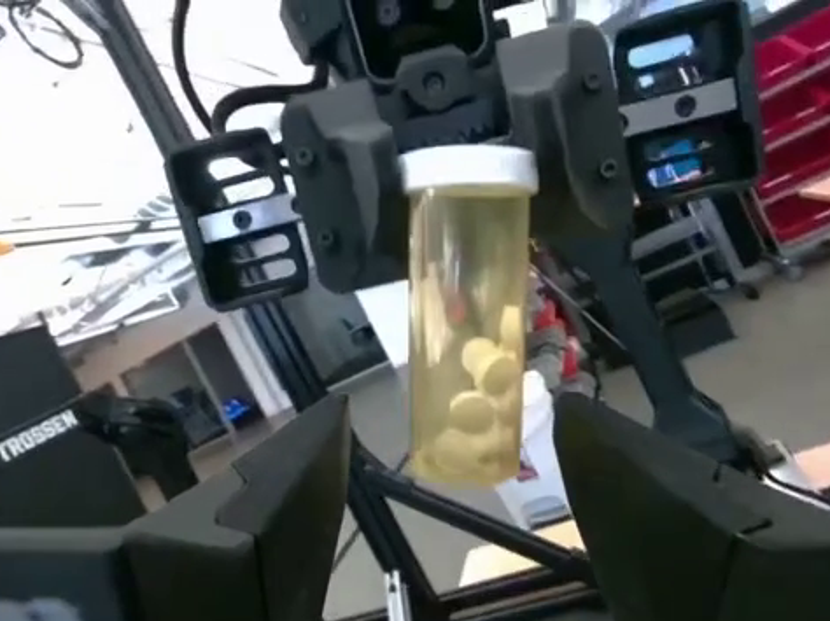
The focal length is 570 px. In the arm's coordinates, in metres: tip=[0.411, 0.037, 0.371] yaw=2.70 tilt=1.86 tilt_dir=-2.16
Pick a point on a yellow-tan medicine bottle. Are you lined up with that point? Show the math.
Yellow-tan medicine bottle: at (468, 333)
Going straight down, the gripper lands at: (451, 413)
Error right in the image: about 0.010 m
Error up in the image: about -0.005 m, ignoring height (the point only appears above the landing spot because of the viewpoint)
Image right, in the arm's axes = (cos(yaw), sin(yaw)) = (cos(2.70), sin(2.70)) = (-0.904, 0.427)
Image up, in the arm's axes = (-sin(yaw), cos(yaw)) = (-0.427, -0.904)
Move = error right * image right + error up * image up = 0.010 * (-0.904, 0.427) + (-0.005) * (-0.427, -0.904) = (-0.007, 0.009) m
Goal = tip + move = (0.411, 0.037) + (-0.007, 0.009) = (0.404, 0.046) m
Length of the move = sqrt((-0.007)^2 + 0.009^2) = 0.011 m
Lined up (within 0.02 m)? 0.011 < 0.02, so yes
